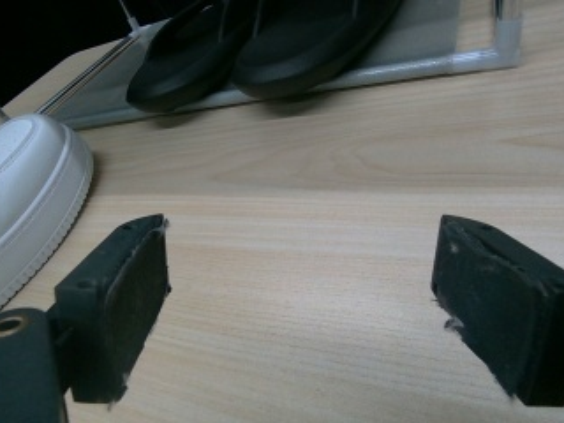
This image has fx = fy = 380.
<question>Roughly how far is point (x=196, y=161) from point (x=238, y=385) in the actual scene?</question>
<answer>161 millimeters</answer>
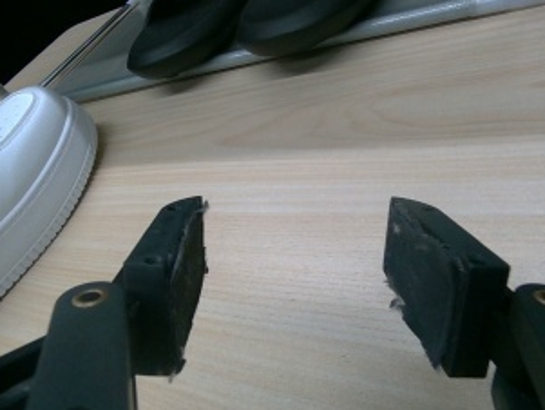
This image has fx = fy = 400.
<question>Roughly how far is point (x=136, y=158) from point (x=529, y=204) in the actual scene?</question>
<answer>222 millimeters</answer>
